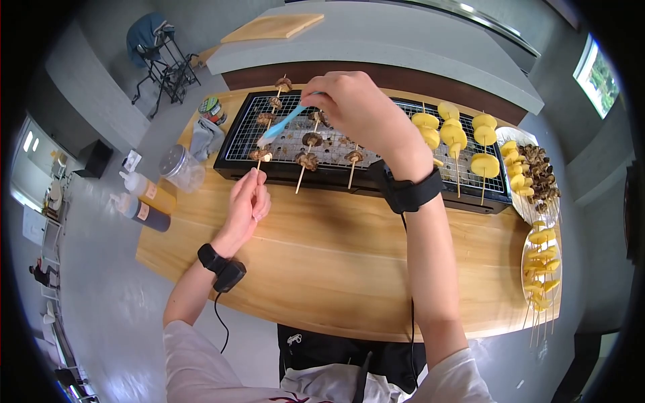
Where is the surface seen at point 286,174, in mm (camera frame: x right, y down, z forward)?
(-71, -67, 376)

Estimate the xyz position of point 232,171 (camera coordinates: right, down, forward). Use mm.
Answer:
(-199, -84, 408)

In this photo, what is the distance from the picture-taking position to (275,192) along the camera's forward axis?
40.6cm

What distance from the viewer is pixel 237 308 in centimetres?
33.3

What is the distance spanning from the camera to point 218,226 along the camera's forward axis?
0.395m

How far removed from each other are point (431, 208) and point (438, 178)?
3.2cm

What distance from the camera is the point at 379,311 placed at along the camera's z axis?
308mm

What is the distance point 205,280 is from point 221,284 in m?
0.033

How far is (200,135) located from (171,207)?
21.5cm

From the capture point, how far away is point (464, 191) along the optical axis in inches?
11.58

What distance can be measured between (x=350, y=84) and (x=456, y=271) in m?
0.250

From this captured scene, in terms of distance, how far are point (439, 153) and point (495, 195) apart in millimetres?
157

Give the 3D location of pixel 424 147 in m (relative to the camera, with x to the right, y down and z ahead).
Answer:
(0.101, -0.064, 0.186)

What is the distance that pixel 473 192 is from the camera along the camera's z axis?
296 millimetres

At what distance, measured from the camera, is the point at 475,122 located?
31.6 centimetres

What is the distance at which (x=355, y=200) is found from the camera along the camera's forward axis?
15.02 inches

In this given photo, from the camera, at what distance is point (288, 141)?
0.437m
